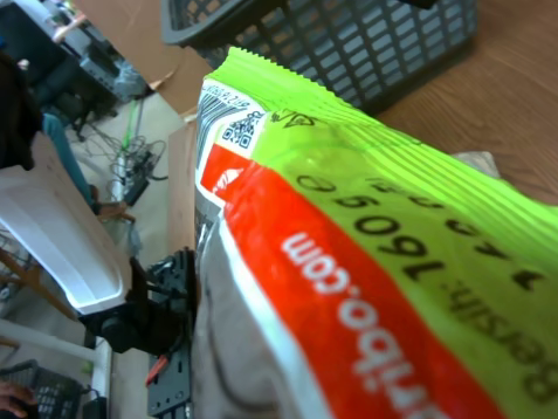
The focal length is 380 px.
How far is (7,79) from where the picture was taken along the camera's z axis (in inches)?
11.37

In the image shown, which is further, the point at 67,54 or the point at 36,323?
the point at 67,54

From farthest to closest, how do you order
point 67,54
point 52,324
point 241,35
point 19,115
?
point 67,54 > point 52,324 > point 241,35 > point 19,115

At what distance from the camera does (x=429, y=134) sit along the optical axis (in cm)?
53.5

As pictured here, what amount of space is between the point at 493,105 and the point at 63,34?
3884 mm

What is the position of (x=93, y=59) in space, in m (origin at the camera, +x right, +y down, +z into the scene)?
(-1.744, -1.418, 3.672)

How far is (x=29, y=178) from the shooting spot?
0.309 meters

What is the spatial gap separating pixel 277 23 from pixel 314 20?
0.151 ft

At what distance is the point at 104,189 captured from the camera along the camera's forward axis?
10.071ft

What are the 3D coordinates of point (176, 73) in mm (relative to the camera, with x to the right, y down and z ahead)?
(-231, -308, 871)

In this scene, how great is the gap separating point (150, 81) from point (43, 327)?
2.032 meters

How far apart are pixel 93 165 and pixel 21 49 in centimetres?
118.1

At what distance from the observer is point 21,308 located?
254.7cm

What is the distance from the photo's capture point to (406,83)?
0.574 meters

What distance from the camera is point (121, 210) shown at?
2440 mm

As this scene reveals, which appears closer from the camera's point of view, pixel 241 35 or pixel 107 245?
pixel 107 245

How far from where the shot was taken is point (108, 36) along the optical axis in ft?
2.565

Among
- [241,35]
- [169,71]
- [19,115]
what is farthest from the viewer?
[169,71]

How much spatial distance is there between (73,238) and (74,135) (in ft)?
12.931

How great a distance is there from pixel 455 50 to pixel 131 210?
2.499 metres

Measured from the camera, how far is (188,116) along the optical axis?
958 millimetres

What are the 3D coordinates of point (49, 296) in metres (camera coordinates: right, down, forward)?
(-1.237, 0.473, 2.134)

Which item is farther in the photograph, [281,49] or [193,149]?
[193,149]
